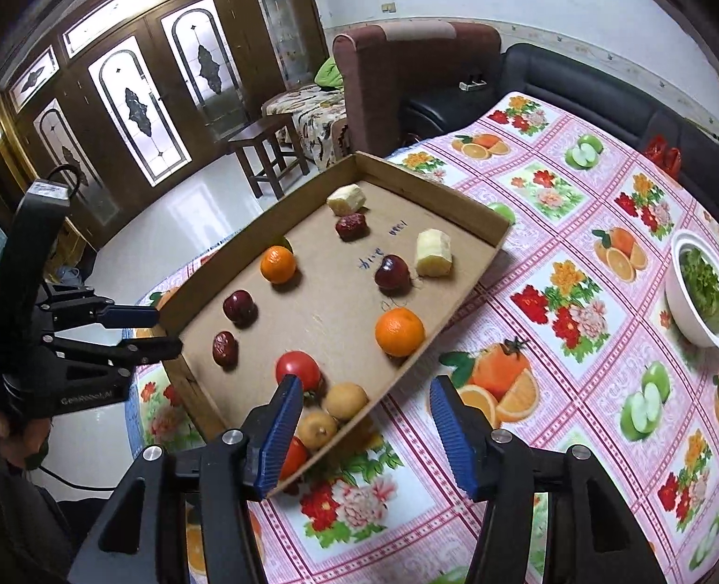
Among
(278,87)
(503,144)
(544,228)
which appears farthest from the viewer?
(278,87)

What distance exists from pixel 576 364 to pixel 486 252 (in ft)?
0.44

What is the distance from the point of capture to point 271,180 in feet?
5.31

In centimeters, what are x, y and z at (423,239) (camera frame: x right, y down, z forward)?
(5.5, -4.6, 24.4)

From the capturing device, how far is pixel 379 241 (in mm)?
282

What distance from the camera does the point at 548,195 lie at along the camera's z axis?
0.29 metres

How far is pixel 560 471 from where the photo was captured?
0.06 meters

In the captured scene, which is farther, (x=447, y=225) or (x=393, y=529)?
(x=447, y=225)

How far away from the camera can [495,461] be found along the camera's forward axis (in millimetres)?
65

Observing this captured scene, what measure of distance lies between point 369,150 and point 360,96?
0.30 m

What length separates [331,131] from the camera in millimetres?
1440

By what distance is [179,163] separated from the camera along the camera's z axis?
2334mm

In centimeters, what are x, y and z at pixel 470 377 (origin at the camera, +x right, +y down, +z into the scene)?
(8.4, 6.4, 20.0)

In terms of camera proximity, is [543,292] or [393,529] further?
[543,292]

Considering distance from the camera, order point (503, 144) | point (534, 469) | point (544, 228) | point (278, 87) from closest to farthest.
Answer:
point (534, 469) → point (544, 228) → point (503, 144) → point (278, 87)

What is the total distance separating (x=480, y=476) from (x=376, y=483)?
0.446ft

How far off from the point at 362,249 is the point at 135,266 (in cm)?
237.9

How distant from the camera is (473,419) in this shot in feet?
0.27

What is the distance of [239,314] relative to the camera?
0.791ft

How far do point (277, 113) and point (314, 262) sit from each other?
224.1cm

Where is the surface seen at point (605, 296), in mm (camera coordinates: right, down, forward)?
(240, 0, 206)

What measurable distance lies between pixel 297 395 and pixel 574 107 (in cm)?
151.3

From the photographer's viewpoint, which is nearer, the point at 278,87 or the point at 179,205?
the point at 179,205
